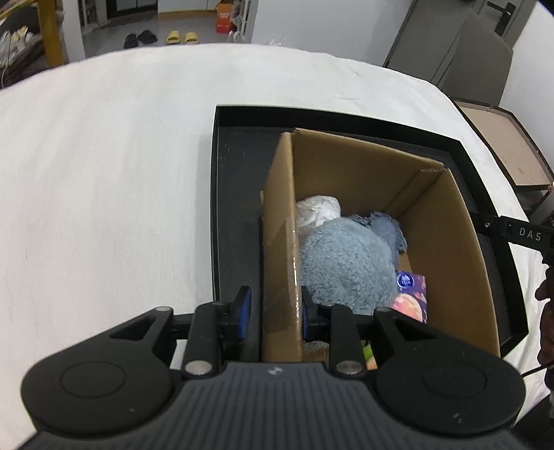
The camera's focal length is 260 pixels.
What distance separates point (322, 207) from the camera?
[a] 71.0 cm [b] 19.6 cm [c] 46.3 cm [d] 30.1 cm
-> b
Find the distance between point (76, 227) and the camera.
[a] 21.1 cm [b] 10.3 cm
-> a
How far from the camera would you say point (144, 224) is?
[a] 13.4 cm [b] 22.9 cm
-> b
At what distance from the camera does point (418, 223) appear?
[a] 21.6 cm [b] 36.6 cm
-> a
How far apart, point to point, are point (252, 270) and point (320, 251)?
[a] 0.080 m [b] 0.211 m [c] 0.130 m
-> a
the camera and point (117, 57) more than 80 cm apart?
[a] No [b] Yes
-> a
